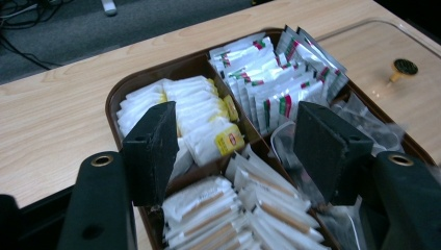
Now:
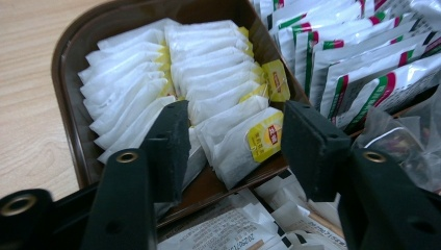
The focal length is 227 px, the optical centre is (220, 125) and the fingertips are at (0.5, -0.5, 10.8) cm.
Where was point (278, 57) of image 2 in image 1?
[228, 93]
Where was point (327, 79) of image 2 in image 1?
[255, 103]
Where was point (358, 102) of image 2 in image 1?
[275, 113]
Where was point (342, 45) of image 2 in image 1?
[263, 82]
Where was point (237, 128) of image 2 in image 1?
[208, 135]
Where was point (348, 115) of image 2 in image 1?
[272, 121]
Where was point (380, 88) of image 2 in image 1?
[282, 104]
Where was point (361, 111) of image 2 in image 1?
[279, 119]
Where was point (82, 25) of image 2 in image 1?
[118, 87]
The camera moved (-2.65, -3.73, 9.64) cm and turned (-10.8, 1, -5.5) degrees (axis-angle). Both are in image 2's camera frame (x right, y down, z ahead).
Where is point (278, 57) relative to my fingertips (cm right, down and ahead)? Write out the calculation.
Match in image 1: (228, 93)
Lens distortion: small
Without the rotation = (228, 93) rotated by (10.8, -1, 5.5) degrees = (230, 49)
Shift in x = 230 − 278 = -48 px
Pixels from centre = 230 − 220 = 10 px
Depth = (focal length × move right − pixels from centre × move ahead) ÷ shift = (227 × (-2.65) − 10 × 9.64) ÷ (-48) = (-601.55 − 96.4) ÷ (-48) = -697.95 ÷ (-48) = 14.5 cm
Right of the camera = (x − centre x) × depth ÷ focal length = (278 − 220) × 14.5 ÷ 227 = 3.7 cm
Down from the camera = (y − centre y) × depth ÷ focal length = (57 − 125) × 14.5 ÷ 227 = -4.3 cm
Offset = (right, down, depth) − fingertips = (3.7, -4.3, 14.5) − (0.5, -0.5, 10.8) = (3.2, -3.8, 3.7) cm
Between the fingers? no
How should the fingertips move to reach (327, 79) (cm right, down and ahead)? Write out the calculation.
Match in image 1: (255, 103)
Lens distortion: small
Without the rotation = (255, 103) rotated by (10.8, -1, 5.5) degrees = (256, 62)
Shift in x = 256 − 327 = -71 px
Pixels from centre = 256 − 220 = 36 px
Depth = (focal length × move right − pixels from centre × move ahead) ÷ shift = (227 × (-2.65) − 36 × 9.64) ÷ (-71) = (-601.55 − 347.04) ÷ (-71) = -948.59 ÷ (-71) = 13.4 cm
Right of the camera = (x − centre x) × depth ÷ focal length = (327 − 220) × 13.4 ÷ 227 = 6.3 cm
Down from the camera = (y − centre y) × depth ÷ focal length = (79 − 125) × 13.4 ÷ 227 = -2.7 cm
Offset = (right, down, depth) − fingertips = (6.3, -2.7, 13.4) − (0.5, -0.5, 10.8) = (5.8, -2.2, 2.6) cm
Between the fingers? no
